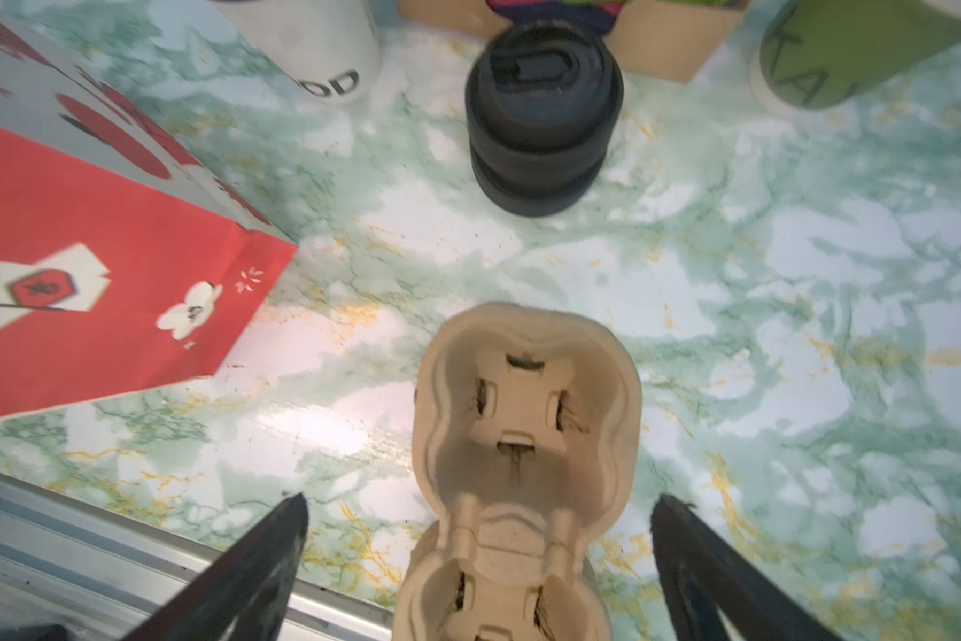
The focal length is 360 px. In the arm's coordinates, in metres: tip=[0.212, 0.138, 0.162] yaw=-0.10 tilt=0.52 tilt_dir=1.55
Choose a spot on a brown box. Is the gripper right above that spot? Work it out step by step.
Brown box: at (663, 38)
Spot straight below the gripper: (480, 414)
Error right in the image ~ 0.106 m
Error up in the image ~ 0.204 m
Image right, in the arm's axes = (cos(yaw), sin(yaw)) = (cos(-0.10), sin(-0.10)) = (0.995, -0.100)
Image up, in the arm's axes = (-sin(yaw), cos(yaw)) = (0.100, 0.995)
Move = error right * image right + error up * image up = 0.106 * (0.995, -0.100) + 0.204 * (0.100, 0.995) = (0.126, 0.192) m
New position = tip + move = (0.212, 0.138) + (0.126, 0.192) = (0.338, 0.330) m
Distance to move = sqrt(0.126**2 + 0.192**2) = 0.230 m
Lined up (within 0.02 m)? 0.230 >= 0.02, so no
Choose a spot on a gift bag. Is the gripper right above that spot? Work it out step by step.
Gift bag: at (111, 263)
Spot straight below the gripper: (480, 414)
Error right in the image ~ -0.148 m
Error up in the image ~ 0.071 m
Image right, in the arm's axes = (cos(yaw), sin(yaw)) = (cos(-0.10), sin(-0.10)) = (0.995, -0.100)
Image up, in the arm's axes = (-sin(yaw), cos(yaw)) = (0.100, 0.995)
Move = error right * image right + error up * image up = -0.148 * (0.995, -0.100) + 0.071 * (0.100, 0.995) = (-0.140, 0.085) m
New position = tip + move = (0.212, 0.138) + (-0.140, 0.085) = (0.072, 0.223) m
Distance to move = sqrt((-0.140)**2 + 0.085**2) = 0.164 m
Lined up (within 0.02 m)? 0.164 >= 0.02, so no
